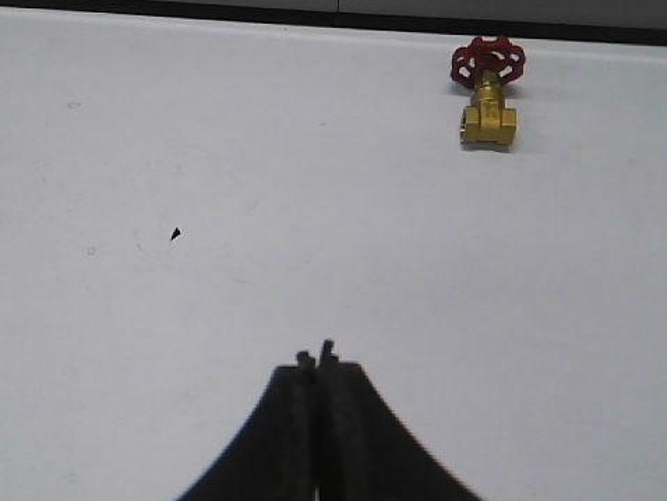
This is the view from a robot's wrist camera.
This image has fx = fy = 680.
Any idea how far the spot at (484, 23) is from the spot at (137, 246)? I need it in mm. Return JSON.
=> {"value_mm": 337}
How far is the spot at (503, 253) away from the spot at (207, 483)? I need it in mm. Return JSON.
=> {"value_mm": 365}
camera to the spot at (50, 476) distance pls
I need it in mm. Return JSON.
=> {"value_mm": 332}
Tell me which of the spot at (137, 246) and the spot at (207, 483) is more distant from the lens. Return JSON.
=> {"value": "spot at (137, 246)"}
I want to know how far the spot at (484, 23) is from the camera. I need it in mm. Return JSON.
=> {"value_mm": 564}
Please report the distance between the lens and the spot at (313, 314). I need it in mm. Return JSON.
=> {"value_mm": 395}
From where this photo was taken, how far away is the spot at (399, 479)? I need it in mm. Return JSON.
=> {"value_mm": 82}
